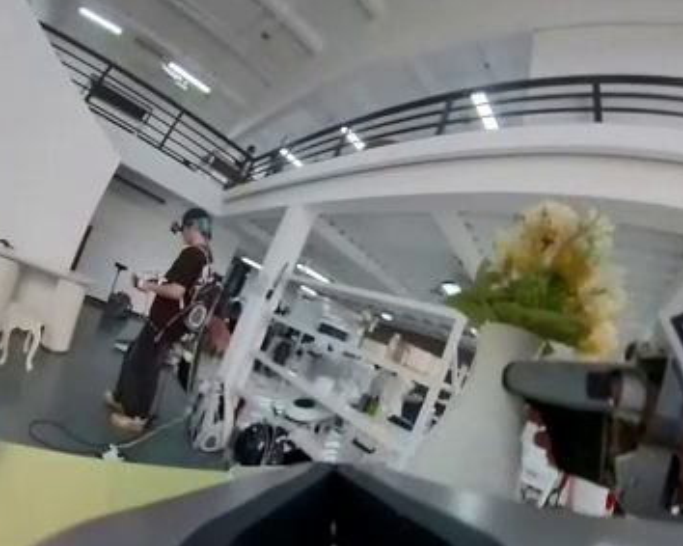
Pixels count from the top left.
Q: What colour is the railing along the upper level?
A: The railing is black.
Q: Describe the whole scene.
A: This is a tall, white indoor space with an upper level running around it and strip lights on the ceiling. A person in dark clothes and a cap stands on the left, near a white shelving frame filled with assorted items. On the right, yellow and cream flowers stand in a pale vase next to a dark grey mechanical-looking object.
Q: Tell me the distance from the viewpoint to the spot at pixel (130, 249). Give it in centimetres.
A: approximately 453 cm
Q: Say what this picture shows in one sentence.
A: A wide, tilted view of a large indoor workspace shows a person standing with equipment on their back, and a vase of flowers close to the camera.
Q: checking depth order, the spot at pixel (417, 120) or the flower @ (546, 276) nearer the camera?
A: the flower @ (546, 276)
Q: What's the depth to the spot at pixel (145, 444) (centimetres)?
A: approximately 150 cm
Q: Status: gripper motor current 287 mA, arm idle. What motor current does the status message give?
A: 287 mA
